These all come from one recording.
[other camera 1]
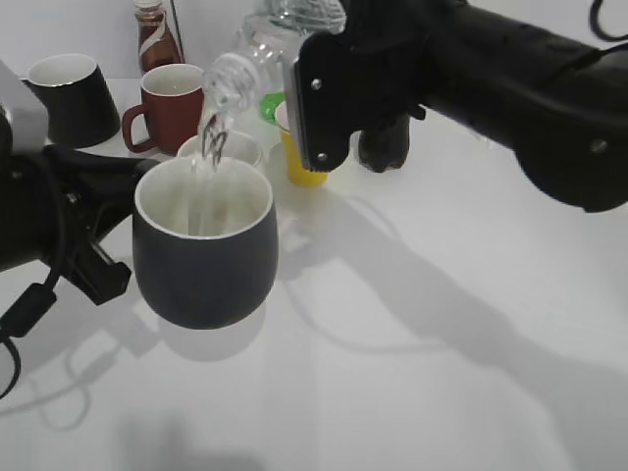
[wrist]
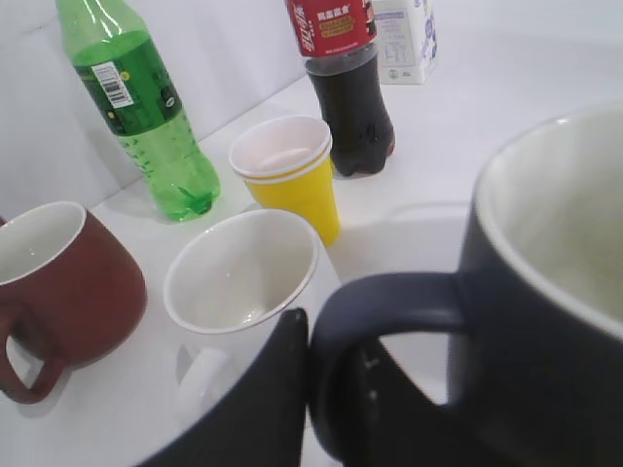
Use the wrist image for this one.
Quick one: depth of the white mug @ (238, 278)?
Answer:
280 millimetres.
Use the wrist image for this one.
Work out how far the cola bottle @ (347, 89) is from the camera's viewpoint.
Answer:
362 millimetres.
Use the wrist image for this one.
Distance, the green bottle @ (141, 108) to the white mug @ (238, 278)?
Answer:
167 millimetres.
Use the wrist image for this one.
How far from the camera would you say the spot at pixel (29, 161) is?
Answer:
444 millimetres.
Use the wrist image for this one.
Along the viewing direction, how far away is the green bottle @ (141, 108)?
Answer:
362 millimetres.
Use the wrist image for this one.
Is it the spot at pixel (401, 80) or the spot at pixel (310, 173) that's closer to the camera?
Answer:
The spot at pixel (310, 173).
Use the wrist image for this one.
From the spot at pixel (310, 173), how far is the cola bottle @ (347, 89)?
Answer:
90 millimetres.
